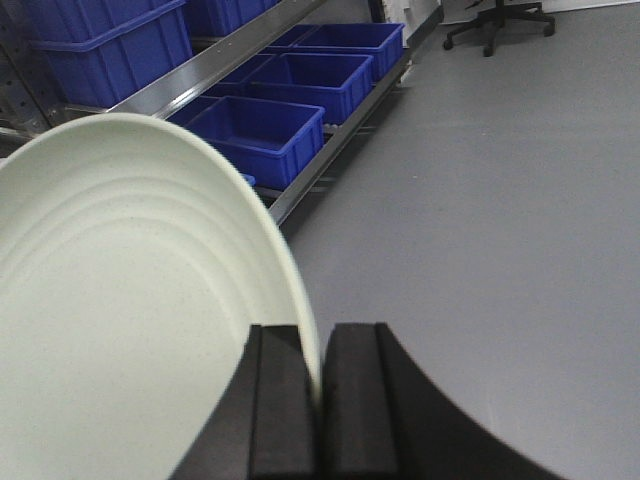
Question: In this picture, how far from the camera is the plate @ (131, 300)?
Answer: Approximately 19.3 cm.

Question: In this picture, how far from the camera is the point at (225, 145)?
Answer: Approximately 181.5 cm.

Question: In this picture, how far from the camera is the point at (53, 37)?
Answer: Approximately 113.5 cm.

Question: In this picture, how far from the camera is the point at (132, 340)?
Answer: Approximately 19.0 cm.

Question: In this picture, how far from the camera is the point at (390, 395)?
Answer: Approximately 8.8 cm.

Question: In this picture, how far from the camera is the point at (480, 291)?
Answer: Approximately 142.1 cm.

